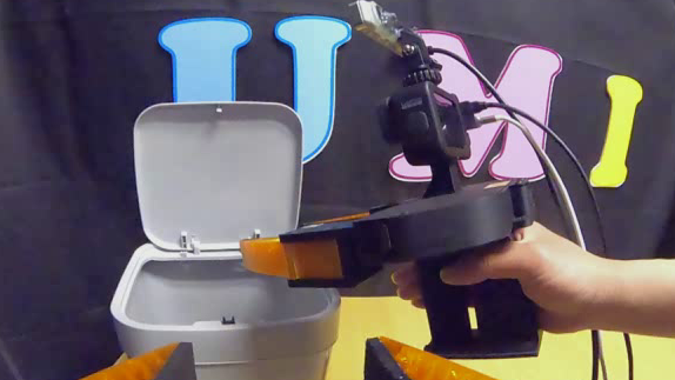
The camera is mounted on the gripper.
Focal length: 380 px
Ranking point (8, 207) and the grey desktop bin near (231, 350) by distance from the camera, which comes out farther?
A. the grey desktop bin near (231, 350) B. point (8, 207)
B
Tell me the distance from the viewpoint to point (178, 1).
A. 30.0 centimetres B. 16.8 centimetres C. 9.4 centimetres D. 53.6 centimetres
D
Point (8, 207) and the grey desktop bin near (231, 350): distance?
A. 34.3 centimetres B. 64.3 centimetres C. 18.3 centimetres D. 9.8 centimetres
B
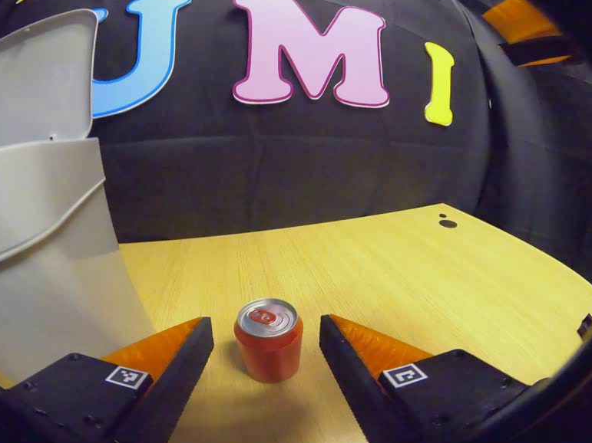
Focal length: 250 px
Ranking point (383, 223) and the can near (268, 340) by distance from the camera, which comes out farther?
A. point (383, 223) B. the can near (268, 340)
A
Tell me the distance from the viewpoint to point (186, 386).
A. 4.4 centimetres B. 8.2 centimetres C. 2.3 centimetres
B
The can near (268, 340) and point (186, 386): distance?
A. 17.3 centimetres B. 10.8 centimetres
B
